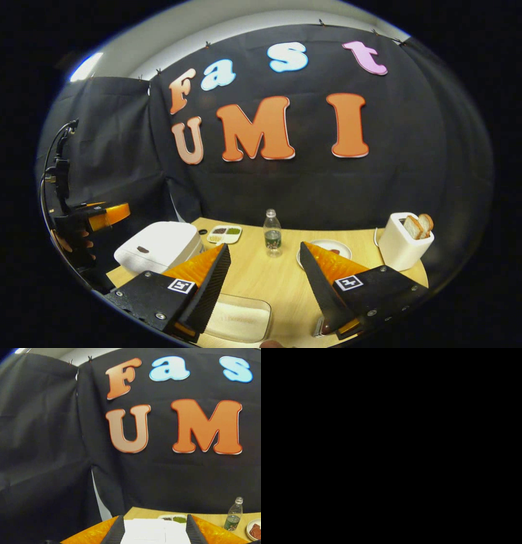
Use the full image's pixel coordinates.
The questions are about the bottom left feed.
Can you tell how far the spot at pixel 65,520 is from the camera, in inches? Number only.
28
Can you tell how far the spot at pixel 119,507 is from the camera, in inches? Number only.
41
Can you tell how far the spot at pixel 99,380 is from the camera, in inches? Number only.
36
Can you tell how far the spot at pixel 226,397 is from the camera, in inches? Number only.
19
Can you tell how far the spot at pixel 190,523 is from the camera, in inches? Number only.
4
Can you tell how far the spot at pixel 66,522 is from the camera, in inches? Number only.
28
